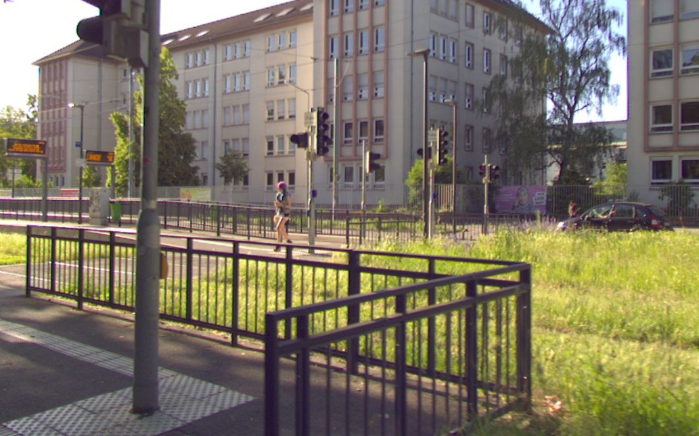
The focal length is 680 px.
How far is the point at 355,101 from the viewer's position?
49.8 metres

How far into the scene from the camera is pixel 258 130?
6453 cm

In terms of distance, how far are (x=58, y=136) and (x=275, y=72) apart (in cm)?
3129

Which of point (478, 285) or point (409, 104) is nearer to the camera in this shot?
point (478, 285)

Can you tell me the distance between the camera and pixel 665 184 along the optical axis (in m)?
46.1

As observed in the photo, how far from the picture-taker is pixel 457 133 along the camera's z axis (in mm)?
53040

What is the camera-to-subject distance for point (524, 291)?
31.1 feet

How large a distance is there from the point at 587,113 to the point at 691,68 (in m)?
8.84

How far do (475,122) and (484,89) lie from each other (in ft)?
27.1

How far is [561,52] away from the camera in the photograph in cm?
3973

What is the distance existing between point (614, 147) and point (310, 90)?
2616 cm

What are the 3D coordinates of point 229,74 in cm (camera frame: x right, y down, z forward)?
(-1212, -1415, 6716)

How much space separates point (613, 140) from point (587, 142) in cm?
389

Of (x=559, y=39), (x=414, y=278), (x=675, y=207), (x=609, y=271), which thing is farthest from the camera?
(x=559, y=39)

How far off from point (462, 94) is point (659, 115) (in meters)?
14.4

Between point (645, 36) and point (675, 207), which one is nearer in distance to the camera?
point (675, 207)

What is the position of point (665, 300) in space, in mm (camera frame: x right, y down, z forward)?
(3872, 977, 8520)

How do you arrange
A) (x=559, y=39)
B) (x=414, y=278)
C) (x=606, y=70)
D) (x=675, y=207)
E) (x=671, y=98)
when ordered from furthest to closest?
1. (x=606, y=70)
2. (x=559, y=39)
3. (x=671, y=98)
4. (x=675, y=207)
5. (x=414, y=278)

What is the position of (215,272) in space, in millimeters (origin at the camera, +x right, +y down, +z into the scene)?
(-2225, 874, 11142)

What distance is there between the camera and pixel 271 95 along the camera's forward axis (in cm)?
6353

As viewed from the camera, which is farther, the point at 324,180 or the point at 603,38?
the point at 324,180

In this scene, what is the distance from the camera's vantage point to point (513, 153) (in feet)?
163

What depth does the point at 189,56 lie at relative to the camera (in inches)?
2818
